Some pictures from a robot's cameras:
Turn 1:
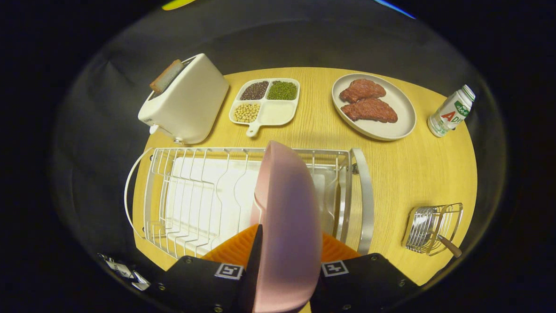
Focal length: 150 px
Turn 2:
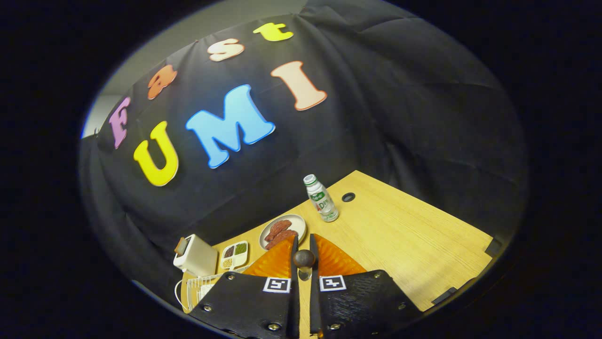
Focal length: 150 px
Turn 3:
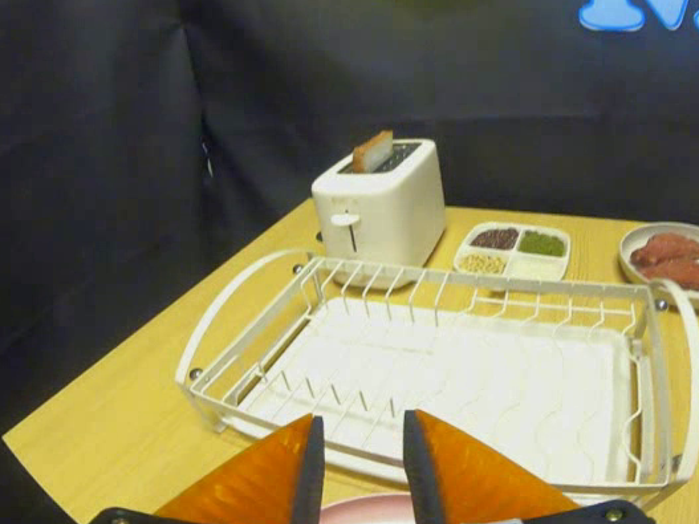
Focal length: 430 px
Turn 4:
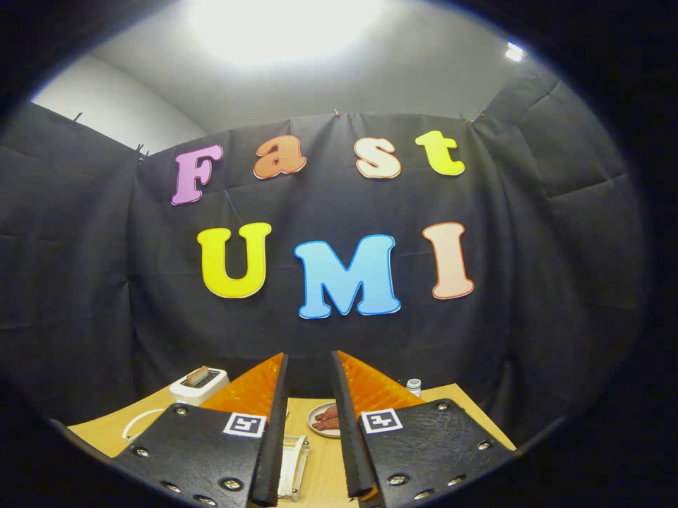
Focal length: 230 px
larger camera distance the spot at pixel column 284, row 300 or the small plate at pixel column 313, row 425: spot at pixel column 284, row 300
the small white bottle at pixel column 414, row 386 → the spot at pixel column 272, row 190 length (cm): 86.7
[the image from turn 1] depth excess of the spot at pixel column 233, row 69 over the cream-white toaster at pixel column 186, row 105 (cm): 19.2
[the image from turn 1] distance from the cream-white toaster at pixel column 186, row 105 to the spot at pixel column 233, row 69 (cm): 30.4
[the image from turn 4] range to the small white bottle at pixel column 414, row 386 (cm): 47.2
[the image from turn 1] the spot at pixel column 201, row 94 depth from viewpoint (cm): 29.1
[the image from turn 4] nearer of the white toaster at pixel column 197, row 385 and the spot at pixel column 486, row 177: white toaster at pixel column 197, row 385
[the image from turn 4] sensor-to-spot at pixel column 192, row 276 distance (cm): 76.7
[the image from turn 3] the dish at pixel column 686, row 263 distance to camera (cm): 46.3
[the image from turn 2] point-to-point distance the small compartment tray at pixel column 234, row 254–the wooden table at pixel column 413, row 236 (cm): 64.3
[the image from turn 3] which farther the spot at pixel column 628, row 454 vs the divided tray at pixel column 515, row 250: divided tray at pixel column 515, row 250
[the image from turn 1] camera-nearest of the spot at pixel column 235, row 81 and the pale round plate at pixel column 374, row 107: pale round plate at pixel column 374, row 107
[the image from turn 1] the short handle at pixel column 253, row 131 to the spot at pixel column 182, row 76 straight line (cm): 20.7
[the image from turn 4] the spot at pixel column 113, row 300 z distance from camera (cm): 63.5
